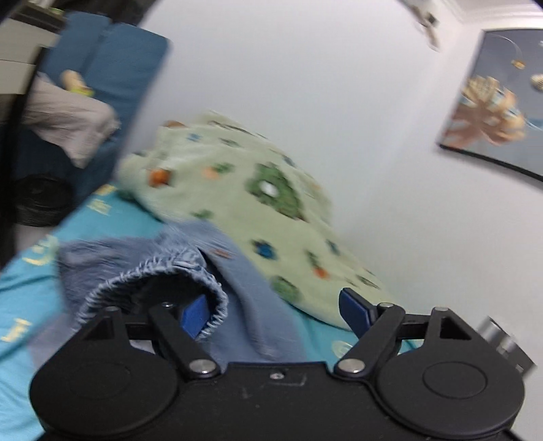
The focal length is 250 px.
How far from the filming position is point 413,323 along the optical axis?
8.6 cm

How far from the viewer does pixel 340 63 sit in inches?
39.19

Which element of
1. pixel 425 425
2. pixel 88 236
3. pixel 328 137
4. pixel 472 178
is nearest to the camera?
pixel 425 425

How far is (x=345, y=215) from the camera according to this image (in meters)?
1.346

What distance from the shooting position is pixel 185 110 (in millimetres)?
957

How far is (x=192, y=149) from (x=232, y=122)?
0.371 meters

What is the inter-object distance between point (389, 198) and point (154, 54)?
4.222ft

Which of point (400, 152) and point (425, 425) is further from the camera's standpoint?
point (400, 152)

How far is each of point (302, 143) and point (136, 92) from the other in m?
0.789

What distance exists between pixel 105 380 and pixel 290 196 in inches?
26.52

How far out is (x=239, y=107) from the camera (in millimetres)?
1005

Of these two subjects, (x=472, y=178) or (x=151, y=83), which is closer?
(x=472, y=178)

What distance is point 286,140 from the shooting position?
3.648 feet

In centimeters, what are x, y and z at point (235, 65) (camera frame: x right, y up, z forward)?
(-18.5, 73.3, 91.8)

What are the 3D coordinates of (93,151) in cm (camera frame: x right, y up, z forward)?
(-54.2, 23.9, 57.0)

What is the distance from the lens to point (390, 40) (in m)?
0.967

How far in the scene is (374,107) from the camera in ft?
3.677

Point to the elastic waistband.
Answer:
(176, 268)
